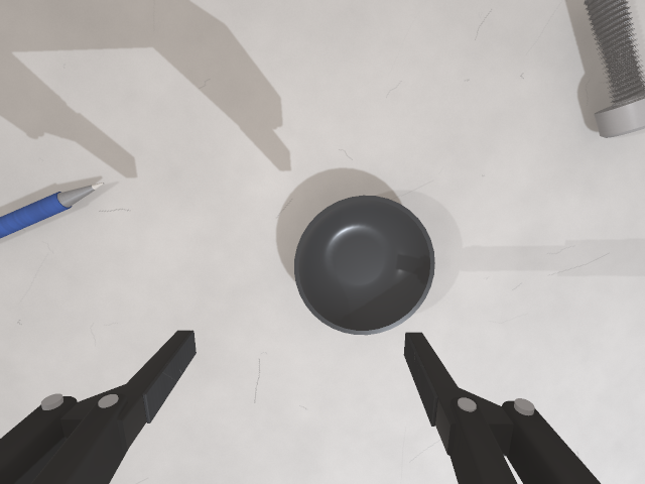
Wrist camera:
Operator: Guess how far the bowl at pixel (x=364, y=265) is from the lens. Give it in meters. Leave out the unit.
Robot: 0.235
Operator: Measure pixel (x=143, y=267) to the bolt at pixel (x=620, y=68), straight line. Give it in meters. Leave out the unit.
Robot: 0.337
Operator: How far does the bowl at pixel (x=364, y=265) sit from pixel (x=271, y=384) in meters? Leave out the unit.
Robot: 0.112
